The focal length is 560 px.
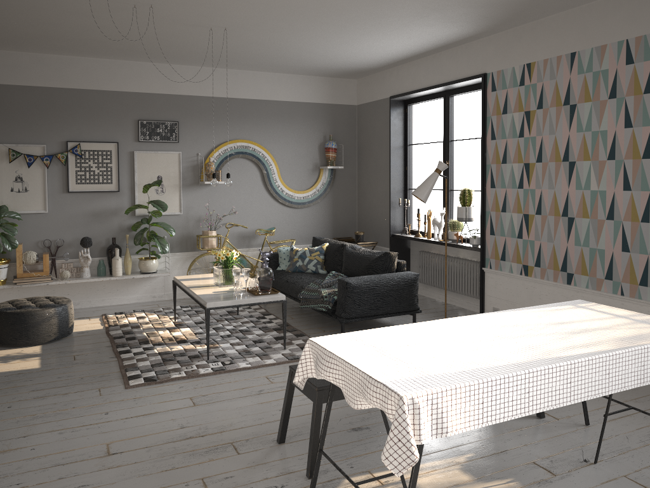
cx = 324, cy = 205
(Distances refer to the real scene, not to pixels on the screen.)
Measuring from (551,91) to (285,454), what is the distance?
384 cm

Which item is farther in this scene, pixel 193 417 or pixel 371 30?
pixel 371 30

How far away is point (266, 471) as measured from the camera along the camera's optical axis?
2967 mm

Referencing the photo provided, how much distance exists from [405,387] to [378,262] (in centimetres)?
376

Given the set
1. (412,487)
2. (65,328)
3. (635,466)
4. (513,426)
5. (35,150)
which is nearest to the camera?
(412,487)

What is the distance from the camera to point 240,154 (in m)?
7.53

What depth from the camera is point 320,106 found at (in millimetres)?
8063

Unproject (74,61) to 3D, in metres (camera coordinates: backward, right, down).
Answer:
(-6.64, -2.96, -1.70)

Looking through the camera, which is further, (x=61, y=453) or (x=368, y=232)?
(x=368, y=232)

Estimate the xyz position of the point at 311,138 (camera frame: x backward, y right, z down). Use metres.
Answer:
(-8.03, -0.19, -0.95)

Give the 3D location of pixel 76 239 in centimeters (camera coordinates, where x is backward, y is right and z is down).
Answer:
(-673, -298, 41)

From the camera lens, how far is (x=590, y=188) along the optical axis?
15.6 ft

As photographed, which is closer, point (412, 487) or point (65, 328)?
point (412, 487)

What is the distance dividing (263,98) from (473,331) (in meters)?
5.55

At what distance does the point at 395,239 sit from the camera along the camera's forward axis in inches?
297

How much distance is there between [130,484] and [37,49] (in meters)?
5.16

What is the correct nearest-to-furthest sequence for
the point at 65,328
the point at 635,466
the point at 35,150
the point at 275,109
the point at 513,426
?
the point at 635,466 < the point at 513,426 < the point at 65,328 < the point at 35,150 < the point at 275,109

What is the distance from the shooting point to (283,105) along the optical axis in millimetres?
7814

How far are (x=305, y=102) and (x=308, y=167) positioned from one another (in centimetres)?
92

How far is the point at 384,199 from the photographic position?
7.68 metres

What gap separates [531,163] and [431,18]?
5.42ft

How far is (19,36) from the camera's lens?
5705 millimetres

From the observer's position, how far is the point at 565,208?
4.98 meters
